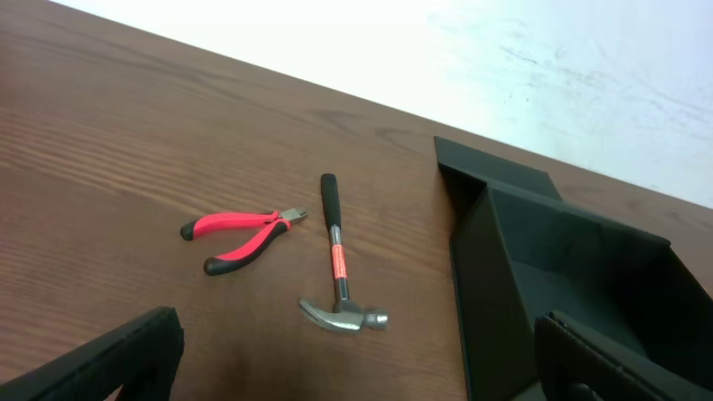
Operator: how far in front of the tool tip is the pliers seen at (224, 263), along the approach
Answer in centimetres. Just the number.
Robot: 15.1
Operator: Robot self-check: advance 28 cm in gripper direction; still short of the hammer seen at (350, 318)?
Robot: No.
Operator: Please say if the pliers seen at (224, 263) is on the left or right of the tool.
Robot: left
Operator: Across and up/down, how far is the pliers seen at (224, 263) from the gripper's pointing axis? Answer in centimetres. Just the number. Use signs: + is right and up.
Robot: -10.0, -8.8
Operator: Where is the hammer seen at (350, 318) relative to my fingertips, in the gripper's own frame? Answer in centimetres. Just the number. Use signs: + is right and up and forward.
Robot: -0.6, -12.3, 13.1
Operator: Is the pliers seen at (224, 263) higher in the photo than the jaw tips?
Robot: Yes.
